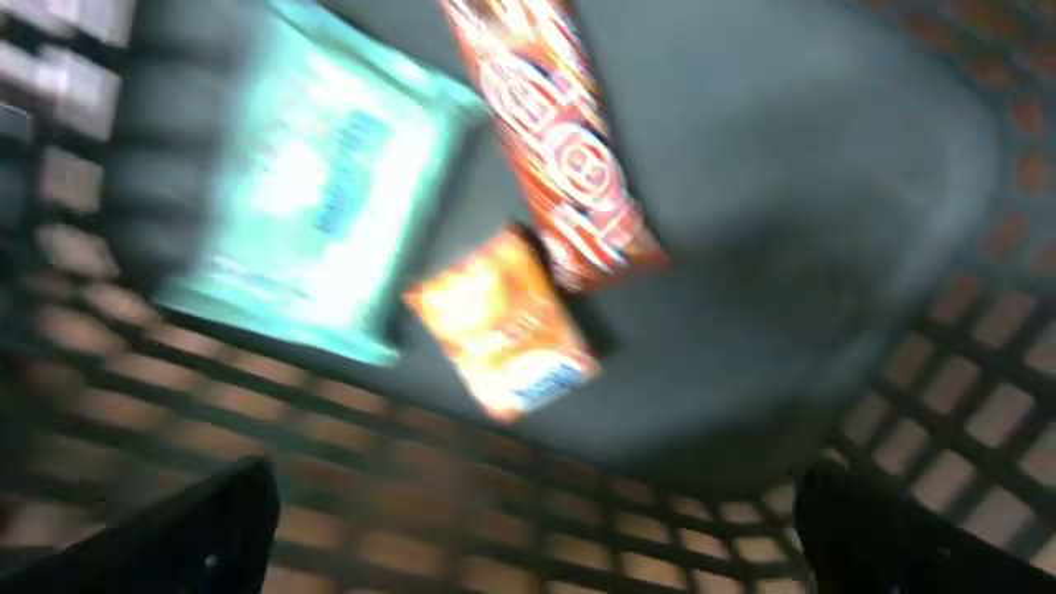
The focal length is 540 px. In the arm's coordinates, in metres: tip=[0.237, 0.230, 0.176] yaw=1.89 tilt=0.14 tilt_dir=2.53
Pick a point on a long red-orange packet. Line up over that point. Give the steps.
Long red-orange packet: pixel (553, 134)
Spot straight below the gripper: (491, 256)
Offset right in the picture ≈ 0.026 m
Offset up in the picture ≈ 0.049 m
Picture right, in the arm's axes = (cos(yaw), sin(yaw)) = (cos(1.89), sin(1.89)) = (-0.314, 0.949)
Picture up, in the arm's axes = (-sin(yaw), cos(yaw)) = (-0.949, -0.314)
Move = offset right × picture right + offset up × picture up = 0.026 × (-0.314, 0.949) + 0.049 × (-0.949, -0.314) = (-0.055, 0.009) m
Target = tip + move = (0.237, 0.230) + (-0.055, 0.009) = (0.182, 0.239) m
Distance to move = √((-0.055)² + 0.009²) = 0.056 m
Lined up already (within 0.02 m)? 0.056 ≥ 0.02, so no
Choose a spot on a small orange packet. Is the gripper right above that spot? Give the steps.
Small orange packet: pixel (500, 322)
Spot straight below the gripper: (491, 256)
Offset right in the picture ≈ 0.003 m
Offset up in the picture ≈ -0.027 m
Picture right, in the arm's axes = (cos(yaw), sin(yaw)) = (cos(1.89), sin(1.89)) = (-0.314, 0.949)
Picture up, in the arm's axes = (-sin(yaw), cos(yaw)) = (-0.949, -0.314)
Move = offset right × picture right + offset up × picture up = 0.003 × (-0.314, 0.949) + (-0.027) × (-0.949, -0.314) = (0.025, 0.011) m
Target = tip + move = (0.237, 0.230) + (0.025, 0.011) = (0.262, 0.241) m
Distance to move = √(0.025² + 0.011²) = 0.027 m
Lined up (within 0.02 m)? 0.027 ≥ 0.02, so no
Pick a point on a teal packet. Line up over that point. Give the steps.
Teal packet: pixel (314, 182)
Spot straight below the gripper: (491, 256)
Offset right in the picture ≈ -0.070 m
Offset up in the picture ≈ 0.030 m
Picture right, in the arm's axes = (cos(yaw), sin(yaw)) = (cos(1.89), sin(1.89)) = (-0.314, 0.949)
Picture up, in the arm's axes = (-sin(yaw), cos(yaw)) = (-0.949, -0.314)
Move = offset right × picture right + offset up × picture up = -0.070 × (-0.314, 0.949) + 0.030 × (-0.949, -0.314) = (-0.006, -0.076) m
Target = tip + move = (0.237, 0.230) + (-0.006, -0.076) = (0.231, 0.154) m
Distance to move = √((-0.006)² + (-0.076)²) = 0.076 m
Lined up already (within 0.02 m)? 0.076 ≥ 0.02, so no
